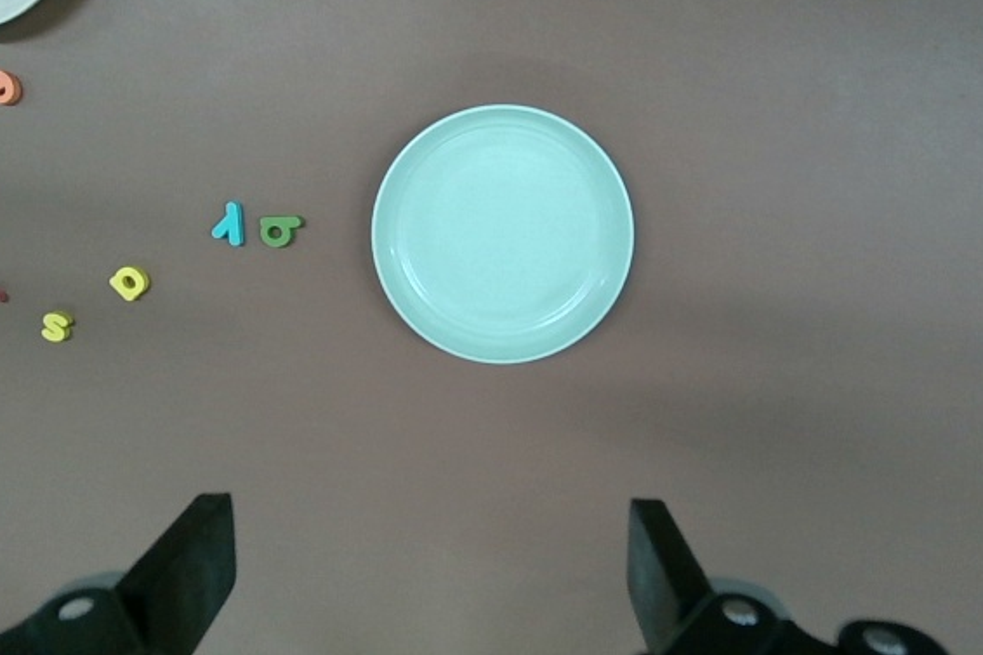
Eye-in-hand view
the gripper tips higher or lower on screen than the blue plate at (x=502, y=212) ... lower
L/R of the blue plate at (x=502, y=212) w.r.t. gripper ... right
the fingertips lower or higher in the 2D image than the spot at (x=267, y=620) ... higher
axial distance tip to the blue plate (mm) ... 372
